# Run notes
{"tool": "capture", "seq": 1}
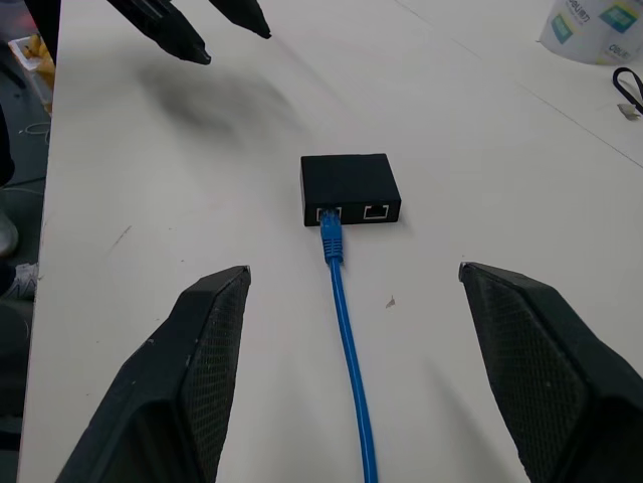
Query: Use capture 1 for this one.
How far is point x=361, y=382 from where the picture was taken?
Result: 16.8 cm
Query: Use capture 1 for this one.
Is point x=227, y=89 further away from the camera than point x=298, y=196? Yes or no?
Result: yes
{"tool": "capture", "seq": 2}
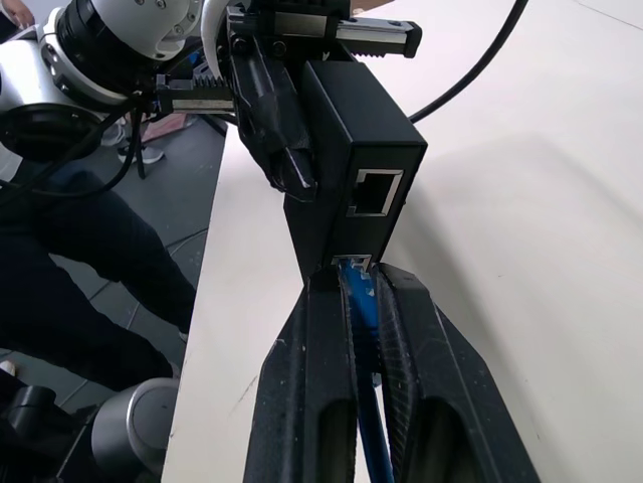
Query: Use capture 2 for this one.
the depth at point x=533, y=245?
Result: 21.8 cm
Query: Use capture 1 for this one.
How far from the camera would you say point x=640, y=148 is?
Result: 31.1 cm
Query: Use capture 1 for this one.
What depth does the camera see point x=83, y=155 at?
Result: 28.2 cm
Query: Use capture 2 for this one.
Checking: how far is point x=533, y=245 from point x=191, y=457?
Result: 21.3 cm
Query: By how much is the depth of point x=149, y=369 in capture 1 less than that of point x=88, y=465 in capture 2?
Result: 29.8 cm
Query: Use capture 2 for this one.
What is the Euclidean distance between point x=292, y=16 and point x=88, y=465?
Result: 41.4 cm
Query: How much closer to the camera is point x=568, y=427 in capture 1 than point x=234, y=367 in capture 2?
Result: 16.5 cm
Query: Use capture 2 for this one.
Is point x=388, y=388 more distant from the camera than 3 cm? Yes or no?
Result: yes
